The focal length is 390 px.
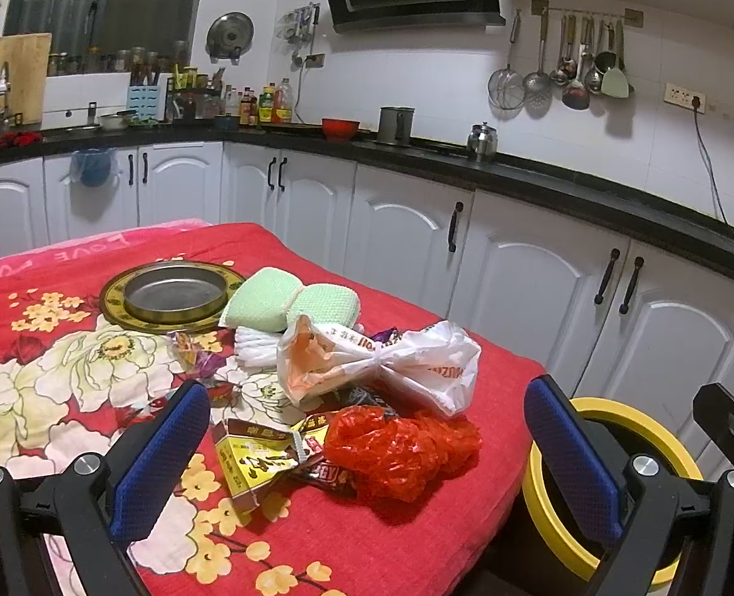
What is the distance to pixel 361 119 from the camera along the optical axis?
169.7 cm

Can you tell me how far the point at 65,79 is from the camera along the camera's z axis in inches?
49.01

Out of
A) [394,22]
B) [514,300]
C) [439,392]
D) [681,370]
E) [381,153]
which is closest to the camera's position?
[439,392]

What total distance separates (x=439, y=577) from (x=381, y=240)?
978 mm

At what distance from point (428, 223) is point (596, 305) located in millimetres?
476

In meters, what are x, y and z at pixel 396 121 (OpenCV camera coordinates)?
(0.110, -0.651, 1.321)

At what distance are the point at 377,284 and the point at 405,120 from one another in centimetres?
66.1

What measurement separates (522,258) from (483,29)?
102.9 centimetres

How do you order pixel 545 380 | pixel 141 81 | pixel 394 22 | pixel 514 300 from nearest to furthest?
pixel 545 380 → pixel 514 300 → pixel 394 22 → pixel 141 81

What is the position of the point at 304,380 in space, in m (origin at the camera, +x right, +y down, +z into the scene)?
(-0.049, 0.065, 0.296)

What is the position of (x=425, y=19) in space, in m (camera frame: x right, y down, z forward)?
(0.247, -1.148, 1.277)

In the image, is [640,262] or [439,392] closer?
[439,392]

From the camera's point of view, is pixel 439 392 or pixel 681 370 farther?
pixel 681 370

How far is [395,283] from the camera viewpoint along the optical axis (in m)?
1.11

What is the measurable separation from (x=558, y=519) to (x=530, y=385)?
0.27 m

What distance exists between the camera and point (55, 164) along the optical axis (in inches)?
40.61

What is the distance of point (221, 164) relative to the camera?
1.59 m

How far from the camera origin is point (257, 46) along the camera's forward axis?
1.93 meters

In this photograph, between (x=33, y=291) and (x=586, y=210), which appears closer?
(x=33, y=291)

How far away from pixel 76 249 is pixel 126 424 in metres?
0.50

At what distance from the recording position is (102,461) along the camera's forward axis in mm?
65

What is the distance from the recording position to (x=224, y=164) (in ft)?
5.23

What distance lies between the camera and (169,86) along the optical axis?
1.67 metres
